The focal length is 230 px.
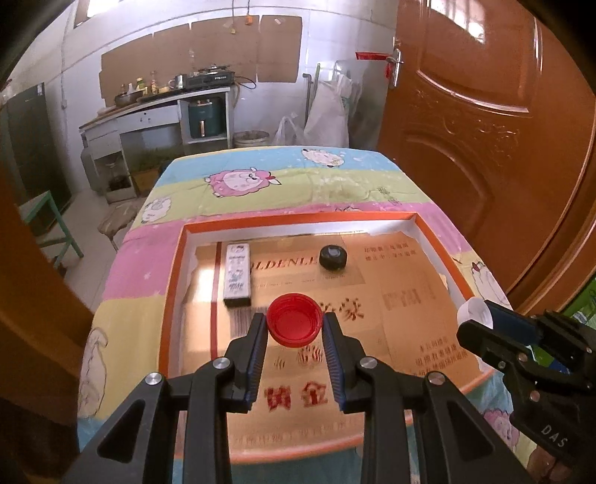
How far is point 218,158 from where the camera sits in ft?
1.471

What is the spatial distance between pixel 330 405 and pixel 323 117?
1.428 m

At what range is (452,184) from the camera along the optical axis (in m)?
0.560

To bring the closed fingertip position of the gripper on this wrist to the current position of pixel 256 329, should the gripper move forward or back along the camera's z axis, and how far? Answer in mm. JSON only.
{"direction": "back", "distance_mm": 26}

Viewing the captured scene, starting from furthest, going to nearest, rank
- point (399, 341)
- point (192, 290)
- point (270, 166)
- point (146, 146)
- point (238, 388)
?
point (146, 146) → point (270, 166) → point (192, 290) → point (399, 341) → point (238, 388)

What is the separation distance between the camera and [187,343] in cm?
17.3

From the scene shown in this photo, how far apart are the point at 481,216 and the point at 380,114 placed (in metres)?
1.135

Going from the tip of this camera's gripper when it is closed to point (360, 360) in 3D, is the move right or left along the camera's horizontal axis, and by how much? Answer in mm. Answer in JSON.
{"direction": "right", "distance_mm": 25}

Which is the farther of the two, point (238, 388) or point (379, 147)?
point (379, 147)

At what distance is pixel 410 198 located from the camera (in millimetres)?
379

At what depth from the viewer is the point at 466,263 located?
0.887 feet

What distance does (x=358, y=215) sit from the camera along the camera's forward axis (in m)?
0.271

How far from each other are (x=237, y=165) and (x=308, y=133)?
3.659ft

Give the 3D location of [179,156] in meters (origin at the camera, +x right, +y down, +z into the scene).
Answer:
(-0.895, -0.798, 1.470)

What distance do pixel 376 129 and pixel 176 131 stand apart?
4.831 feet

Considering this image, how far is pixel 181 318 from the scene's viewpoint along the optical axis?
0.613 feet

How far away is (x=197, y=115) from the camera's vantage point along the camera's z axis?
124.5 cm

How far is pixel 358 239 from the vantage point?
0.277 meters

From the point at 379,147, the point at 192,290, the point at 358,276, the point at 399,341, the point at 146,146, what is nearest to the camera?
the point at 399,341

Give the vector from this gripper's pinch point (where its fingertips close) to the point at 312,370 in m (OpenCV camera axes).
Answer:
(0.013, 0.054, 0.038)

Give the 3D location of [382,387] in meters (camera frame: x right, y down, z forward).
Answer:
(0.029, 0.043, 0.065)

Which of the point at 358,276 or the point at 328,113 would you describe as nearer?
the point at 358,276

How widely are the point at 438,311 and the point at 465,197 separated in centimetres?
52.1

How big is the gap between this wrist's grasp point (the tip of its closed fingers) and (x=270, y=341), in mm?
64

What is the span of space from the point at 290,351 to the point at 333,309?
2.21 inches

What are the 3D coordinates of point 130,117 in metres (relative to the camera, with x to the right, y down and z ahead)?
(-1.110, -0.958, 1.004)

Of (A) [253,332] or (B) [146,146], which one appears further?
(B) [146,146]
